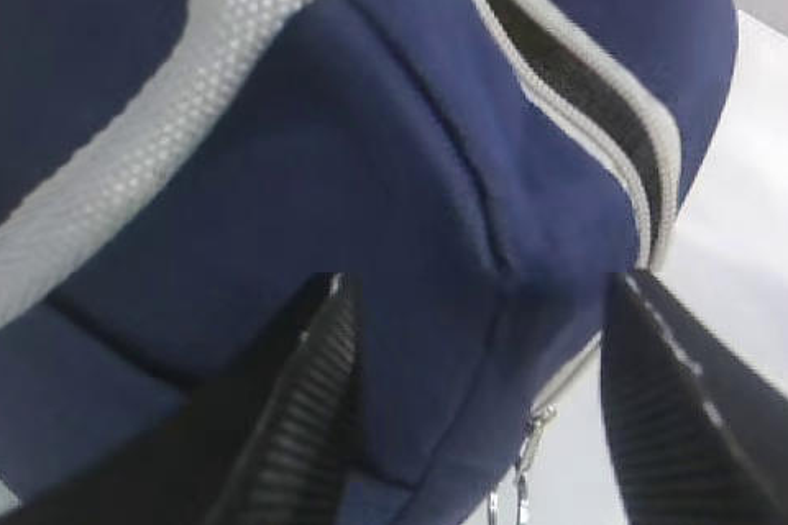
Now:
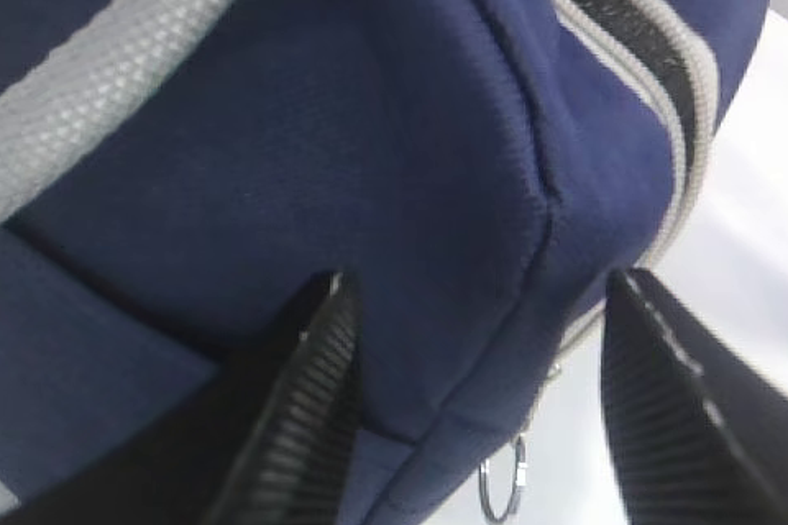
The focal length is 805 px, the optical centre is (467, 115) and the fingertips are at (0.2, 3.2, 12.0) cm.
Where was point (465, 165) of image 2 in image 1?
[429, 244]
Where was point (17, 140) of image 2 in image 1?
[48, 231]
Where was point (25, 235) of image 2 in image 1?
[59, 307]
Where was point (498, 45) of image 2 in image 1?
[452, 142]
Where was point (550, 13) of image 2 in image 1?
[516, 94]
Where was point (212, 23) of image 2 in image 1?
[208, 129]
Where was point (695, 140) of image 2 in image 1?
[660, 199]
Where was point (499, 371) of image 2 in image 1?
[478, 423]
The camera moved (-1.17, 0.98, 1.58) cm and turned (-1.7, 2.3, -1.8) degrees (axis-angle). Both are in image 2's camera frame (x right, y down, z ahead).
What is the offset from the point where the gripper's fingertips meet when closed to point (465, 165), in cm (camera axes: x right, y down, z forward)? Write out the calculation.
In image 1: (429, 244)
Lens distortion: small
Corrected for the turn = (429, 244) rotated by (1.7, -2.3, 1.8) degrees = (393, 218)
Shift in x = 393 - 465 = -72 px
Pixels from centre = 393 - 467 = -74 px
Depth = (focal length * move right - pixels from centre * move ahead) / shift = (805 * (-1.17) - (-74) * 1.58) / (-72) = (-941.85 - (-116.92)) / (-72) = -824.93 / (-72) = 11.5 cm
Right of the camera = (x - centre x) * depth / focal length = (465 - 467) * 11.5 / 805 = 0.0 cm
Down from the camera = (y - centre y) * depth / focal length = (165 - 115) * 11.5 / 805 = 0.7 cm
From the fingertips = (right, down, depth) - fingertips = (0.0, 0.7, 11.5) - (0.2, 3.2, 12.0) = (-0.2, -2.5, -0.5) cm
Between the fingers? no
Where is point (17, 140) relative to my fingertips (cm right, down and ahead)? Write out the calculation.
In image 1: (48, 231)
Lens distortion: small
Corrected for the turn = (48, 231) rotated by (1.7, -2.3, 1.8) degrees = (5, 195)
Shift in y = 195 - 140 = 55 px
Pixels from centre = 195 - 115 = 80 px
Depth = (focal length * move down - pixels from centre * move ahead) / shift = (805 * 0.98 - 80 * 1.58) / 55 = (788.9 - 126.4) / 55 = 662.5 / 55 = 12.0 cm
Right of the camera = (x - centre x) * depth / focal length = (17 - 467) * 12.0 / 805 = -6.7 cm
Down from the camera = (y - centre y) * depth / focal length = (140 - 115) * 12.0 / 805 = 0.4 cm
From the fingertips = (right, down, depth) - fingertips = (-6.7, 0.4, 12.0) - (0.2, 3.2, 12.0) = (-6.9, -2.8, 0.0) cm
Between the fingers? no
